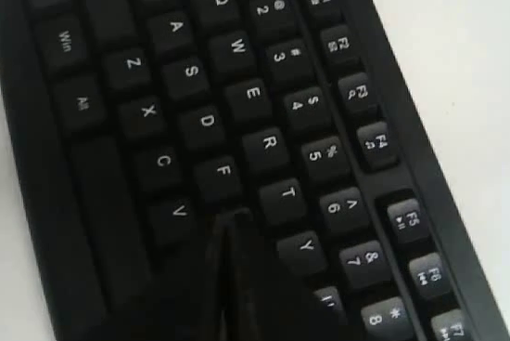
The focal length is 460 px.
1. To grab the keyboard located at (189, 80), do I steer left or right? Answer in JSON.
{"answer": "left"}
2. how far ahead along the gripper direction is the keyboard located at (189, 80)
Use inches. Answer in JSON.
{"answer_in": 2.3}
